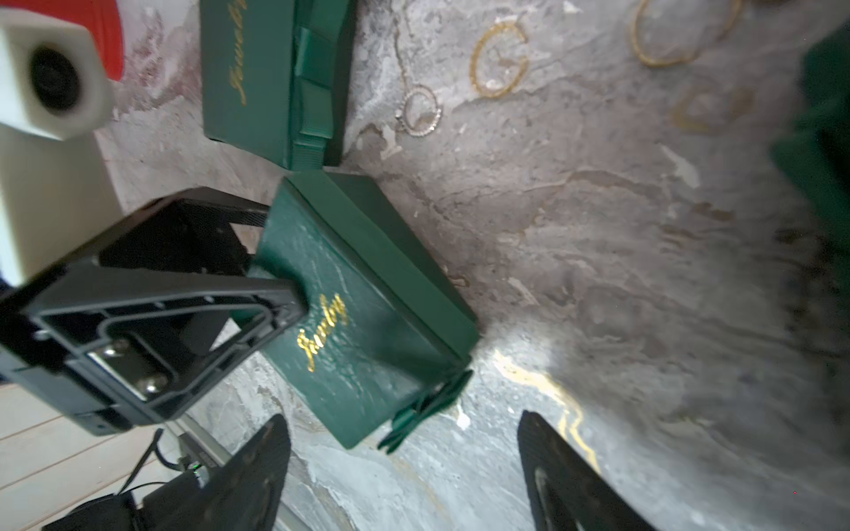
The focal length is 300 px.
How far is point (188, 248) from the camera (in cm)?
15.9
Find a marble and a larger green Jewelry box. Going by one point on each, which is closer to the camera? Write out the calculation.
Marble: at (618, 229), depth ≈ 9.1 cm
Larger green Jewelry box: at (373, 358), depth ≈ 11.3 cm
Compare the depths: 9.1 < 11.3
Closer: marble
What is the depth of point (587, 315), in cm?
10.0
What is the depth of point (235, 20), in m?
0.136
